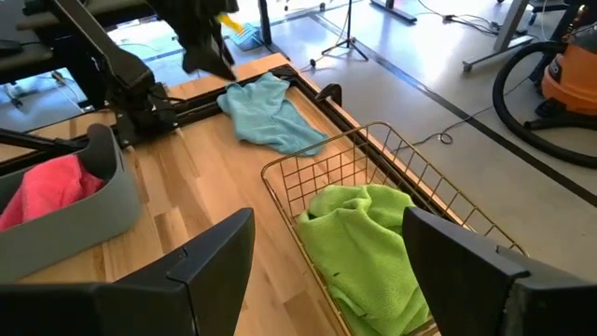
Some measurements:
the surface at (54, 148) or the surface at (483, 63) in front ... the surface at (54, 148)
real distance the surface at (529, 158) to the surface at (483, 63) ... 1.04 m
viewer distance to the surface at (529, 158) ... 1.73 m
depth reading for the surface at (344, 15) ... 3.21 m
